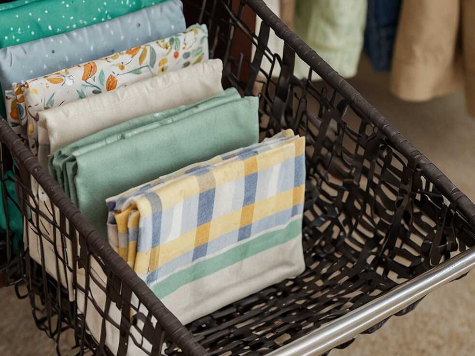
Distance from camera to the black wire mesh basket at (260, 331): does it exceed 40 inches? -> yes
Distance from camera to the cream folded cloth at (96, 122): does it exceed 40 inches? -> yes
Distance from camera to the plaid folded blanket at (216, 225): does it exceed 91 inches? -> no
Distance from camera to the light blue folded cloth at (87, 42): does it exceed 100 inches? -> no
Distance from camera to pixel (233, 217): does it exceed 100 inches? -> no
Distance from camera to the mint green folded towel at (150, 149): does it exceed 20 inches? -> yes
